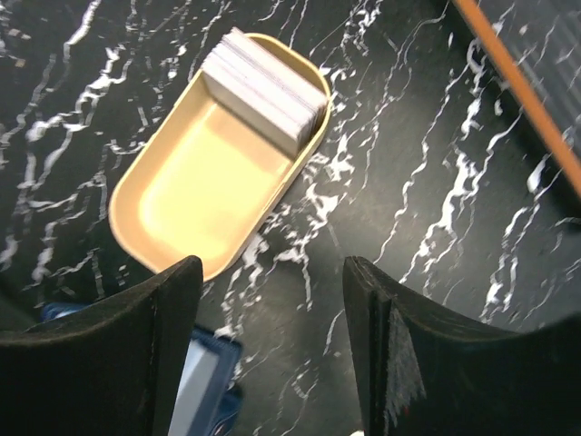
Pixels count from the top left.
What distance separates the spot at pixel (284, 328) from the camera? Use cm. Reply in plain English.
The range from the camera to the spot at pixel (284, 328) is 29.7 centimeters.
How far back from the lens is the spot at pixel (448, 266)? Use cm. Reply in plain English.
From where the picture was taken, the spot at pixel (448, 266) is about 29.1 centimeters away.
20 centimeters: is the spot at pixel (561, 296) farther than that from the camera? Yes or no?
yes
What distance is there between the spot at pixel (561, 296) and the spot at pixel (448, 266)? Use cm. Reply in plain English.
The estimated distance from the spot at pixel (448, 266) to the spot at pixel (561, 296) is 9.3 centimeters.
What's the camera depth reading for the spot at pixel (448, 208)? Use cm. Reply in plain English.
The spot at pixel (448, 208) has a depth from the camera of 29.2 centimeters.
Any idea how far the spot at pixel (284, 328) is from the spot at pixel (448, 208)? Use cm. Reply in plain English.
A straight line from the spot at pixel (284, 328) to the spot at pixel (448, 208) would be 16.8 centimeters long.
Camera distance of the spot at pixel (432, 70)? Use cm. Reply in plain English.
The distance from the camera to the spot at pixel (432, 70) is 29.6 centimeters.
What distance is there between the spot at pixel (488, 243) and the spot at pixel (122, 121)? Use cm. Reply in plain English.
Taking depth into account, the spot at pixel (488, 243) and the spot at pixel (122, 121) are 32.7 centimeters apart.
